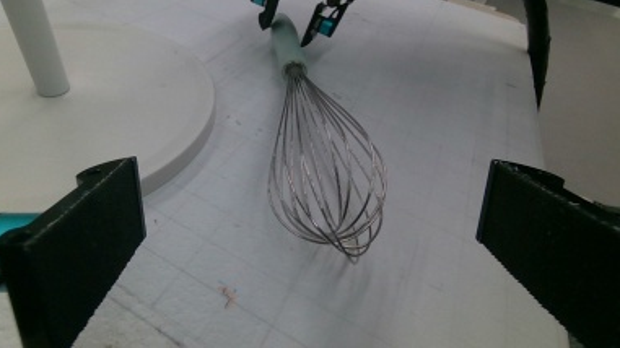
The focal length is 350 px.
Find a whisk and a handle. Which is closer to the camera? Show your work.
Whisk: pixel (326, 181), depth ≈ 21.9 cm
Handle: pixel (285, 36), depth ≈ 32.3 cm
Comparison: 21.9 < 32.3
Closer to the camera: whisk
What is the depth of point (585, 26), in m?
2.667
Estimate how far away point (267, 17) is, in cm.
32.9
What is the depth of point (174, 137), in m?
0.213
